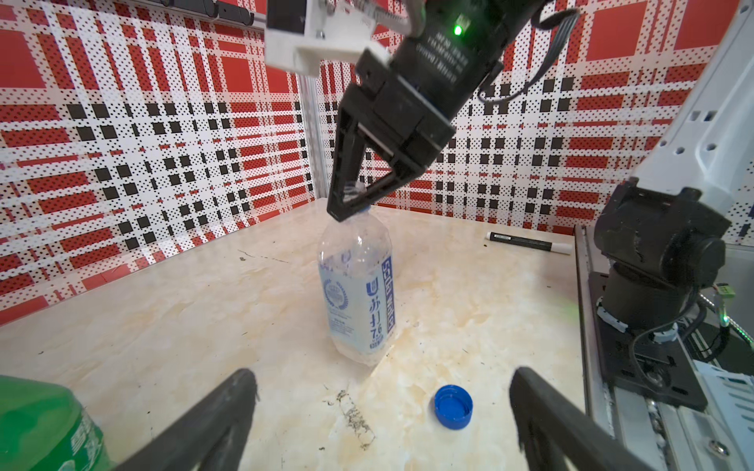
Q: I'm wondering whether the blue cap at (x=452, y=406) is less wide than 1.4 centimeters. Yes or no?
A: No.
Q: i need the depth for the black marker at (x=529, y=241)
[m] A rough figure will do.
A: 0.50 meters.
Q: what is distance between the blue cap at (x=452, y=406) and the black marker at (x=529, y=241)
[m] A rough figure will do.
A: 0.36 meters.
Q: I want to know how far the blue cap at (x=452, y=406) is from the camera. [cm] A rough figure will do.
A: 24 centimeters.
